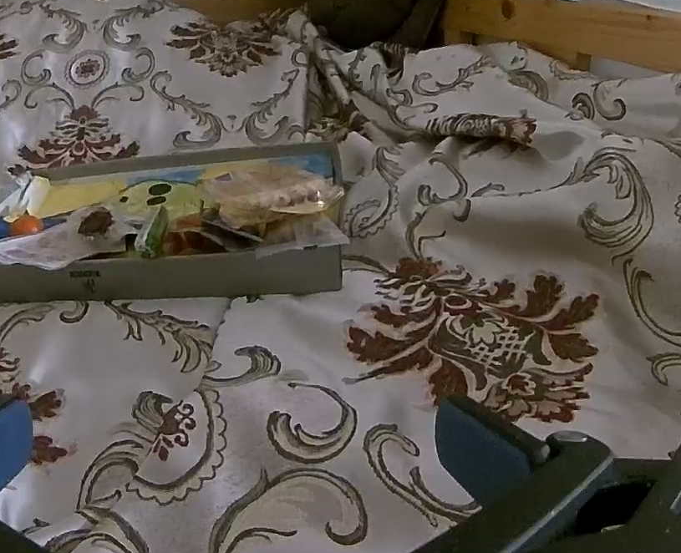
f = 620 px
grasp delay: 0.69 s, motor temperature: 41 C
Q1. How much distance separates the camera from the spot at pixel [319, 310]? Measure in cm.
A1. 41.1 centimeters

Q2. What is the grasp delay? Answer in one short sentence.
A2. The grasp delay is 0.69 s.

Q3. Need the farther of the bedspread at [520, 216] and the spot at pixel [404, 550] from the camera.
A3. The bedspread at [520, 216]

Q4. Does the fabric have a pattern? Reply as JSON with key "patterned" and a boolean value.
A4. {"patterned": true}

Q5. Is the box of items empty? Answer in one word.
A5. No

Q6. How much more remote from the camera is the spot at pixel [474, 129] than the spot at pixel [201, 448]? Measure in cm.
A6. 27.4 centimeters

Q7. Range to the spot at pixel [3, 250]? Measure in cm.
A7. 43.9 centimeters

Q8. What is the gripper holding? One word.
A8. Nothing

